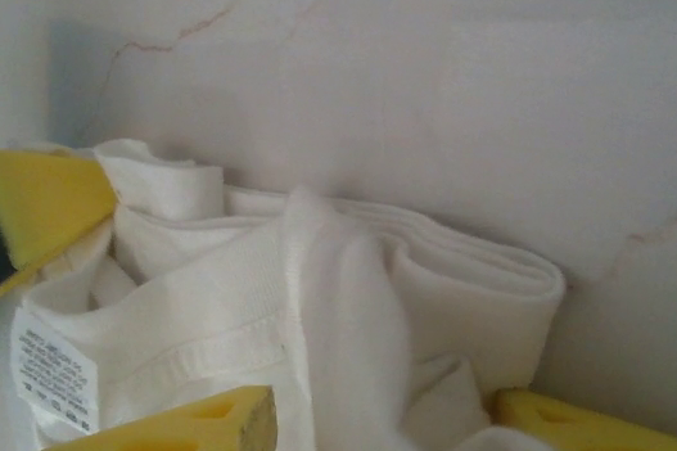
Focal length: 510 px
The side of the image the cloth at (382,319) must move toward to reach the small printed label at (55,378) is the left.
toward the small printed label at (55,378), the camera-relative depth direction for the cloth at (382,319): farther
